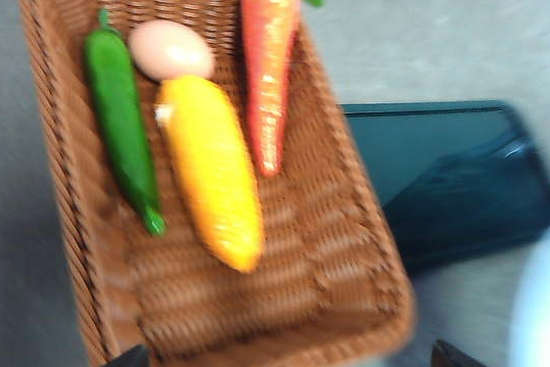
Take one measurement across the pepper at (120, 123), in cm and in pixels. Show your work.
Real span ≈ 2.8 cm
Opposite edges: (99, 129), (142, 119)
Span in pixels = √((142 − 99)² + (129 − 119)²) = 44 px
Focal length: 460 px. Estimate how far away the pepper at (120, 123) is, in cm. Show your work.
Depth = focal length × real span / span in pixels = 460 × 2.8 / 44 = 29.3 cm
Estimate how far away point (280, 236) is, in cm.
35.2
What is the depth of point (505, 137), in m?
0.512
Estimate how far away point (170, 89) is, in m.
0.309
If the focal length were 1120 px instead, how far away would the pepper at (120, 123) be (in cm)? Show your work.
Depth = focal length × real span / span in pixels = 1120 × 2.8 / 44 = 71.3 cm
